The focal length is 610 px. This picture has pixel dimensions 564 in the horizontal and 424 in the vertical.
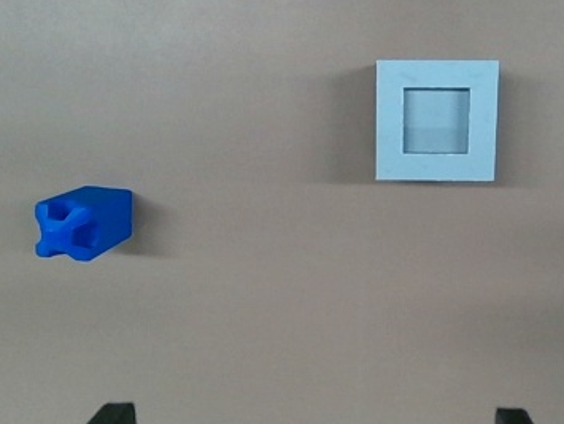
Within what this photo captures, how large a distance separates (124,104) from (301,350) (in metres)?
0.278

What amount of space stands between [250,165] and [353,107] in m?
0.107

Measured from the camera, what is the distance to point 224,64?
1.784 ft

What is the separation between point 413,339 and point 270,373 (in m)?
0.141

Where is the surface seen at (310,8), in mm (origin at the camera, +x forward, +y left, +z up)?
(521, -25, 174)

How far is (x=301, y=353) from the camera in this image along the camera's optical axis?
58.8 cm

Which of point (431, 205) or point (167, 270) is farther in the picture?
point (167, 270)

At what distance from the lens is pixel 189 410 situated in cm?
62.0

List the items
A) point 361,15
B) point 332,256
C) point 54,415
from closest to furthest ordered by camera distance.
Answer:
1. point 361,15
2. point 332,256
3. point 54,415

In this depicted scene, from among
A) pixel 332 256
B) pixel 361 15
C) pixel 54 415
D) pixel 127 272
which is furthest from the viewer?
pixel 54 415

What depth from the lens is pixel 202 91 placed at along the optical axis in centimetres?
55.2

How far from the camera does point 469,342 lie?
55.7 cm

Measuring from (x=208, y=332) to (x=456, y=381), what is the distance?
24.0 cm

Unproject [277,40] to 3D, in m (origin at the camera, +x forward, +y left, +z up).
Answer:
(0.531, 0.003, 0.149)

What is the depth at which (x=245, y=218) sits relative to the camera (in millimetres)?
570

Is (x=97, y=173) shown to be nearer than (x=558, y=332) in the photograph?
No

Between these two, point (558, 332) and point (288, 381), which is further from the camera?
point (288, 381)

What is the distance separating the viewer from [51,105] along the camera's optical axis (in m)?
0.580

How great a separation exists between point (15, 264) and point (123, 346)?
12.8 centimetres

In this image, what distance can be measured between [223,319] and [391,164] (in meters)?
0.237

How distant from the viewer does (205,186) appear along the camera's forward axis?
570mm

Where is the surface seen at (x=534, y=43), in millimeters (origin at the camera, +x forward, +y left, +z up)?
(493, -214, 144)

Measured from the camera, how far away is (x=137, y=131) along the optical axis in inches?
22.46
